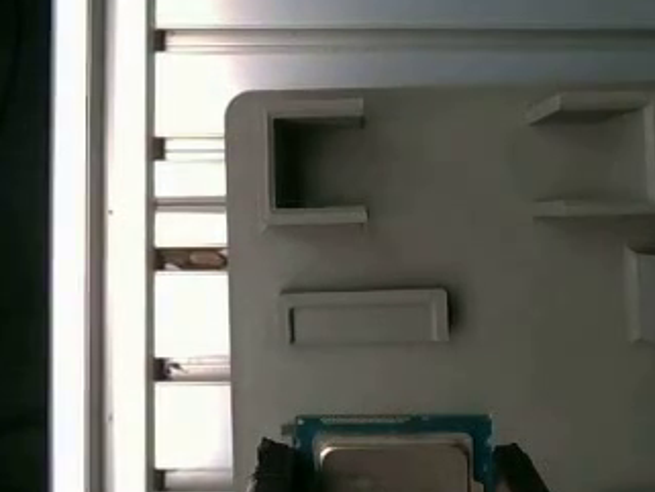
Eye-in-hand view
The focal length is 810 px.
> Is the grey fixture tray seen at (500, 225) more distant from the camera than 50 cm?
No
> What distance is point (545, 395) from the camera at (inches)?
11.4
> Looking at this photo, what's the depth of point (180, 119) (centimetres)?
29.2
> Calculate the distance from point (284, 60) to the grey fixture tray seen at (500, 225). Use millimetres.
98
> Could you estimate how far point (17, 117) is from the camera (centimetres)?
111.0
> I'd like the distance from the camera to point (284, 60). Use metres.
0.291
